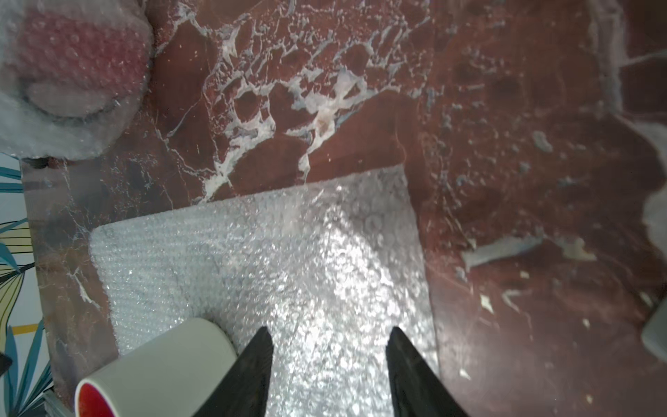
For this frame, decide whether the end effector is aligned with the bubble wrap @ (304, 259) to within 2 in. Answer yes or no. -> Yes
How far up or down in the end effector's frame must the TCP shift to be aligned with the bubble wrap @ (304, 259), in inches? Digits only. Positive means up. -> -0.8
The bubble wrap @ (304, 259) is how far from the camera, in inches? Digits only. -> 6.6
